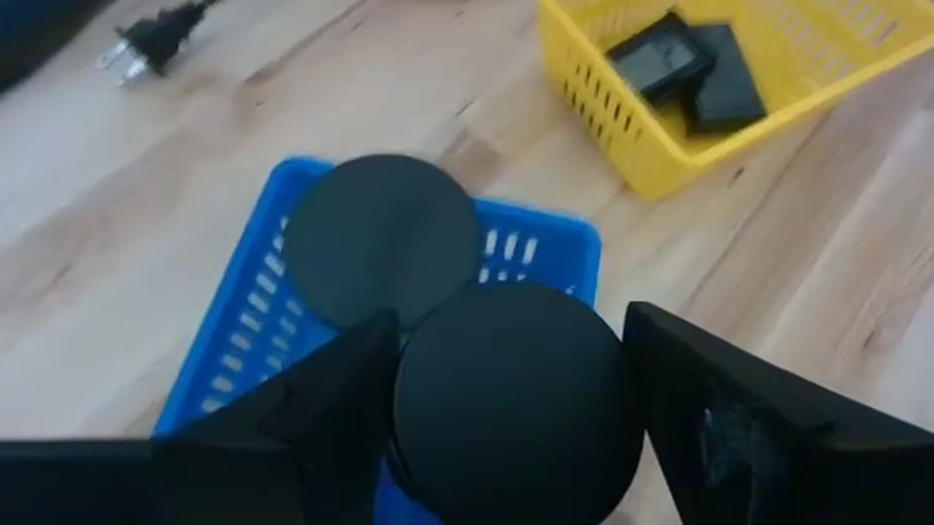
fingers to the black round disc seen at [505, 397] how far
2.2 cm

